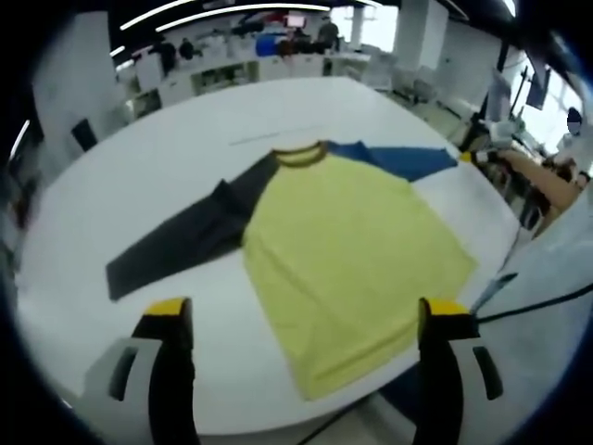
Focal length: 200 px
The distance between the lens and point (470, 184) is 0.42 m.
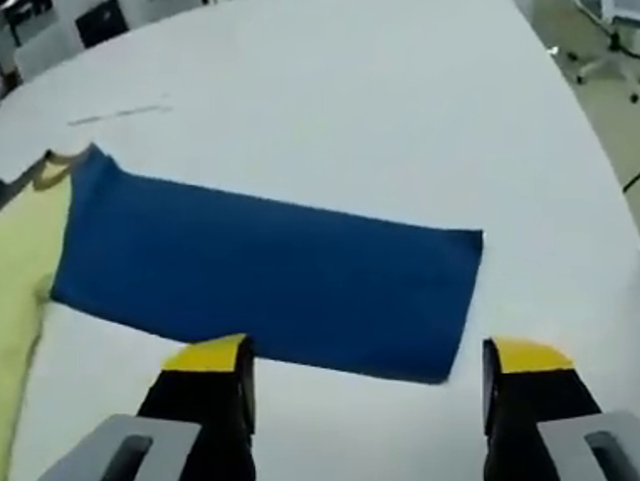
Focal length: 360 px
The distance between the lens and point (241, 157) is 0.30 m.
